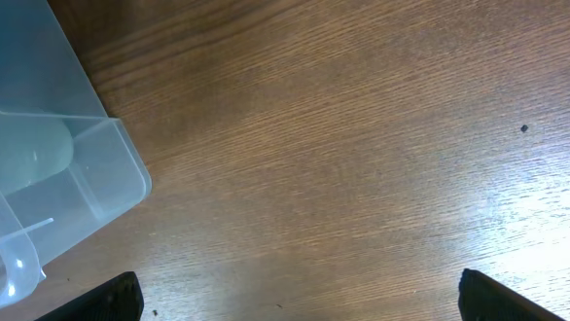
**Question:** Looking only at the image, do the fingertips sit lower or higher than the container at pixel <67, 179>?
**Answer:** In the image, the fingertips appear lower than the container at pixel <67, 179>.

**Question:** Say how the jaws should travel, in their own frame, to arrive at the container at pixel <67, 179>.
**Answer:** Shift 0.217 meters left, 0.058 meters down and 0.197 meters forward.

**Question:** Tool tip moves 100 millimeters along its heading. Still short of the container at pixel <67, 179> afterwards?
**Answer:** Yes

